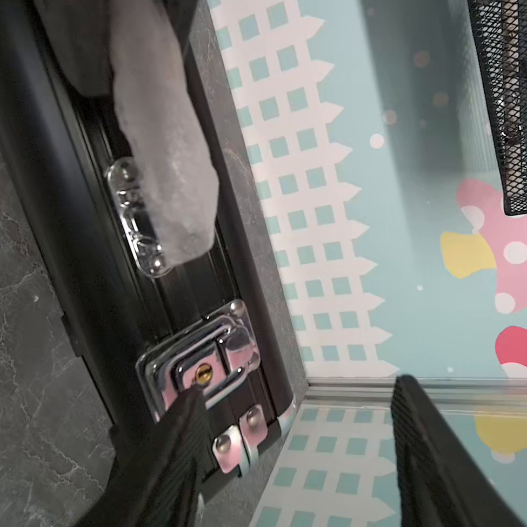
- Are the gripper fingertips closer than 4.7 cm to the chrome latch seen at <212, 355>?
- yes
